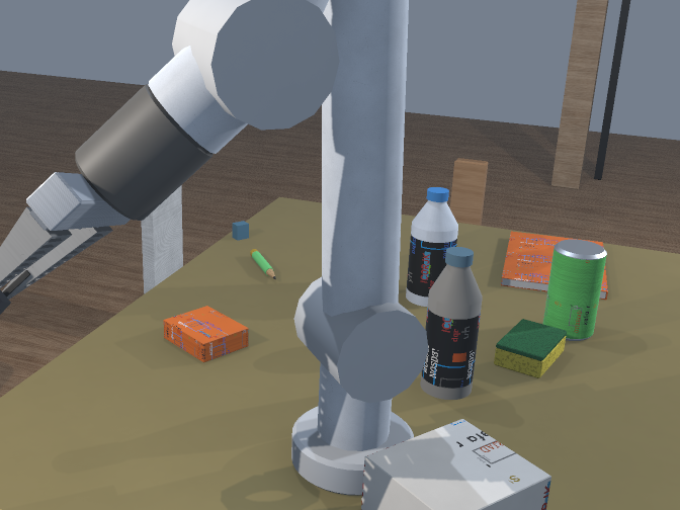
<question>Does the bottle @ (429, 245) appear closer to the camera than the block @ (240, 230) in this picture?</question>
<answer>Yep</answer>
<question>Is the spot at pixel (37, 440) more than 0.44 m from where the picture was taken?</question>
<answer>Yep</answer>
<question>For this image, determine the depth of the box @ (205, 333). Answer in metres.</question>
<answer>1.061</answer>
<question>What is the direct line distance between the marker @ (262, 263) and the block @ (240, 230) (metres)?</question>
<answer>0.143</answer>
